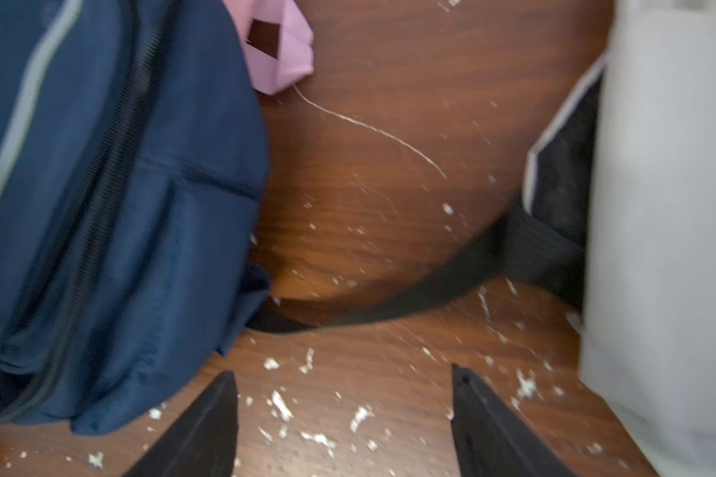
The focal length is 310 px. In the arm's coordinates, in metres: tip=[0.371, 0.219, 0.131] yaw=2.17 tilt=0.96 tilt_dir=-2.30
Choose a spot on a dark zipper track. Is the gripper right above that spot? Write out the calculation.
Dark zipper track: at (102, 203)
Where the gripper would land: (379, 377)
Error right in the picture: about -0.095 m
Error up in the picture: about 0.063 m
Picture right, in the arm's axes = (cos(yaw), sin(yaw)) = (cos(2.17), sin(2.17)) = (-0.564, 0.826)
Picture up, in the arm's axes = (-sin(yaw), cos(yaw)) = (-0.826, -0.564)
Move = error right * picture right + error up * picture up = -0.095 * (-0.564, 0.826) + 0.063 * (-0.826, -0.564) = (0.002, -0.114) m
Target = tip + move = (0.371, 0.219) + (0.002, -0.114) = (0.373, 0.105) m
Distance to move = sqrt(0.002^2 + (-0.114)^2) = 0.114 m
Lined up (within 0.02 m)? 0.114 >= 0.02, so no
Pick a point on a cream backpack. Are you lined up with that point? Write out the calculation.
Cream backpack: at (667, 221)
Where the gripper would land: (379, 377)
Error right in the picture: about 0.128 m
Error up in the picture: about 0.055 m
Picture right, in the arm's axes = (cos(yaw), sin(yaw)) = (cos(2.17), sin(2.17)) = (-0.564, 0.826)
Picture up, in the arm's axes = (-sin(yaw), cos(yaw)) = (-0.826, -0.564)
Move = error right * picture right + error up * picture up = 0.128 * (-0.564, 0.826) + 0.055 * (-0.826, -0.564) = (-0.118, 0.075) m
Target = tip + move = (0.371, 0.219) + (-0.118, 0.075) = (0.253, 0.294) m
Distance to move = sqrt((-0.118)^2 + 0.075^2) = 0.140 m
Lined up (within 0.02 m)? 0.140 >= 0.02, so no
